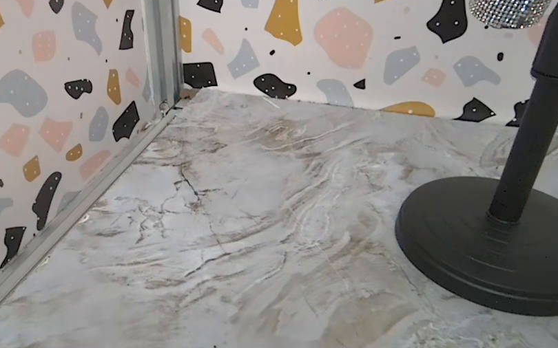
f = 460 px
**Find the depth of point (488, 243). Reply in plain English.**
It's about 33.1 cm away.

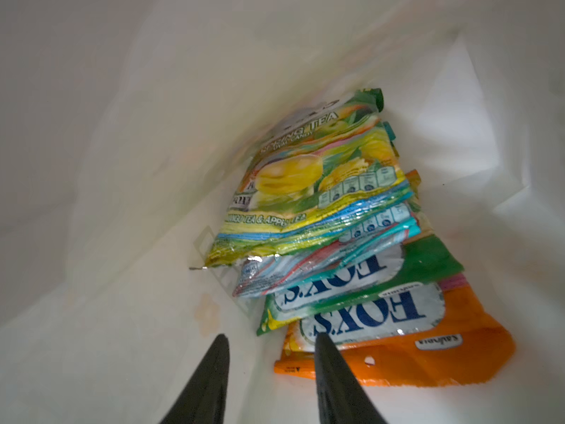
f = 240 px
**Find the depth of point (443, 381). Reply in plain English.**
It's about 12.9 cm away.

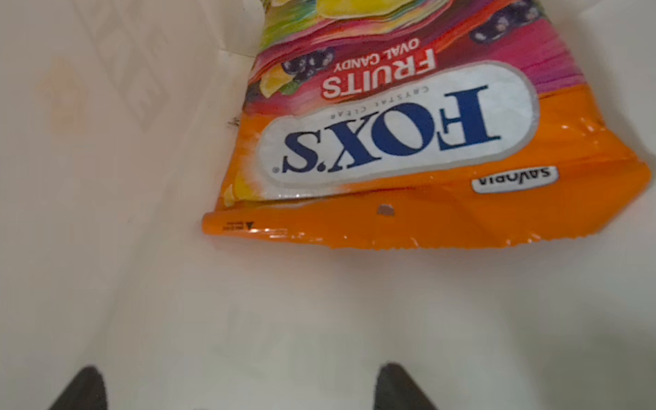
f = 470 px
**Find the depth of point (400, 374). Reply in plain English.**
It's about 9.8 cm away.

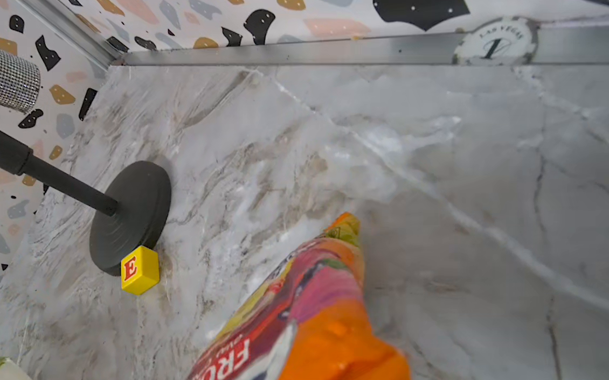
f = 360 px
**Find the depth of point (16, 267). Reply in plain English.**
It's about 46.1 cm away.

